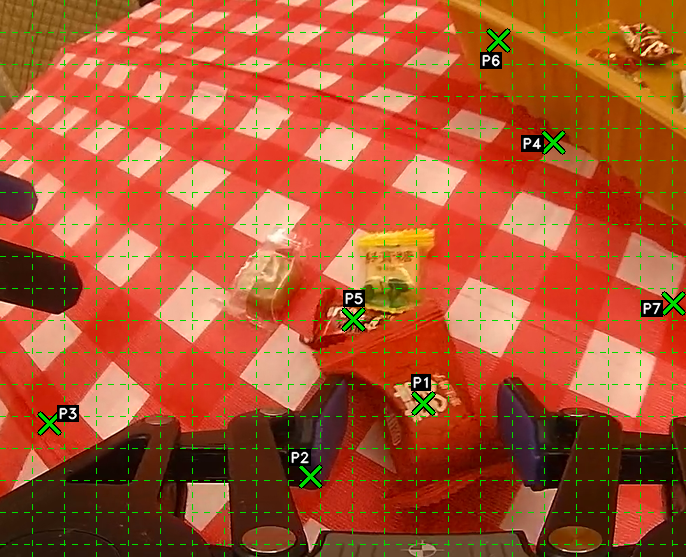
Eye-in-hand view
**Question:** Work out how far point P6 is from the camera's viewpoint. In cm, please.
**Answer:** 23.4

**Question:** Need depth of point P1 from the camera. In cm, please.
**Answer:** 15.2

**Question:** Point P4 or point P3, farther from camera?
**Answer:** point P4

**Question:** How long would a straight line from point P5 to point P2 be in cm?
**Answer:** 9.6

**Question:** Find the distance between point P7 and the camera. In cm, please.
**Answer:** 18.0

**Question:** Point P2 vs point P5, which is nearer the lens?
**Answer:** point P2

